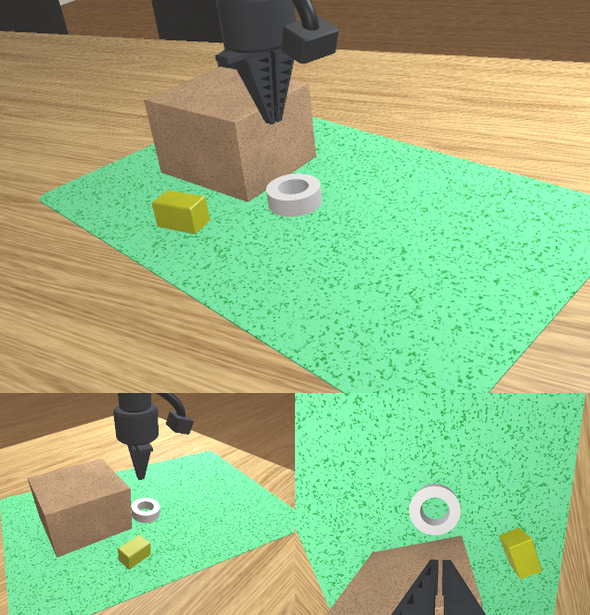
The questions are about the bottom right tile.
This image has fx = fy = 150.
* **the block at pixel (x=520, y=553) lateral offset from jaws:** Right 8.8 centimetres.
* **the roll of tape lateral offset from jaws:** Left 1.4 centimetres.
* **the roll of tape offset from fingertips along pointing direction:** 7.5 centimetres.
* **the block at pixel (x=520, y=553) along-axis offset from the fingertips:** 6.0 centimetres.
